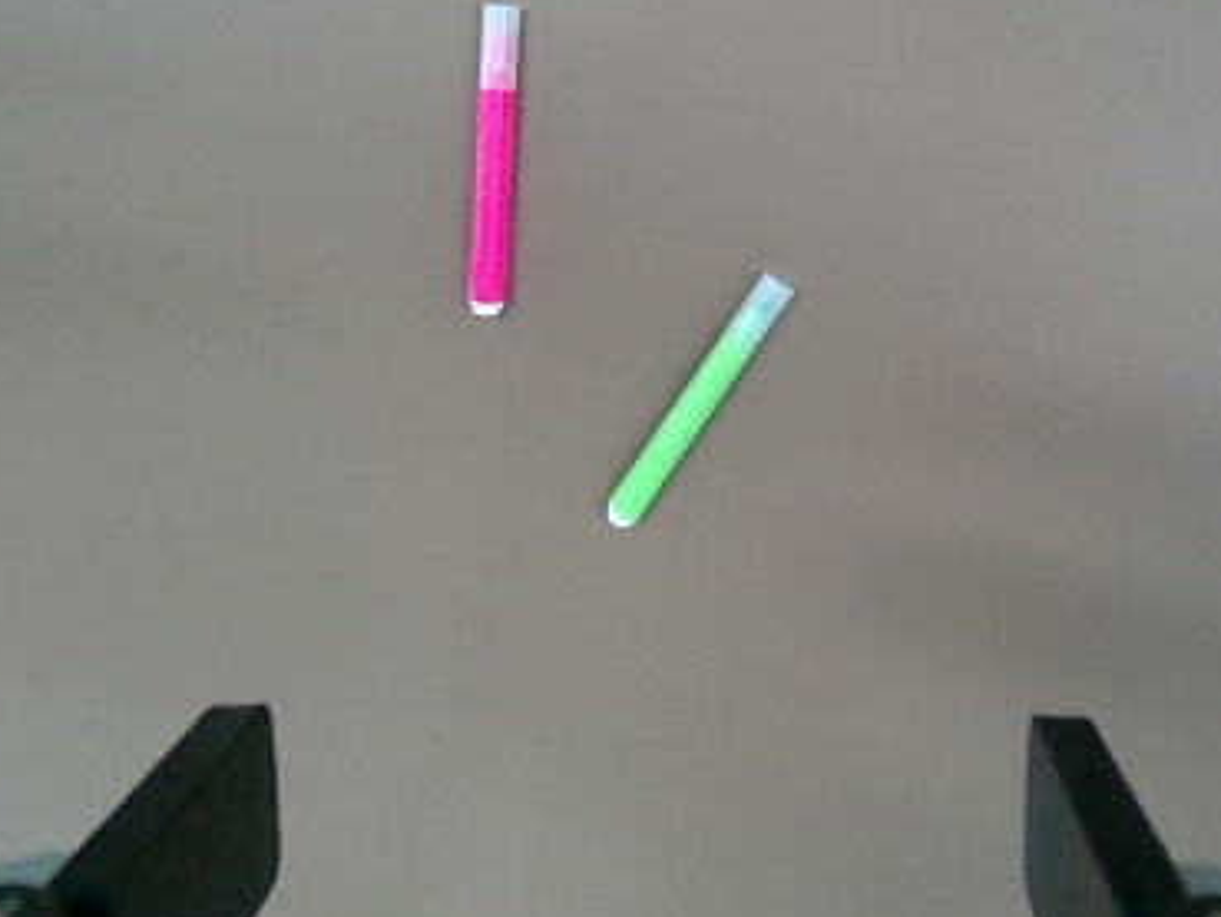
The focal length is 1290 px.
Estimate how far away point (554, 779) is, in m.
0.60
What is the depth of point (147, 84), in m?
0.55
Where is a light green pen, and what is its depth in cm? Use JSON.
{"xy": [752, 322], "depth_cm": 55.3}
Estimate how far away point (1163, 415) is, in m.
0.56
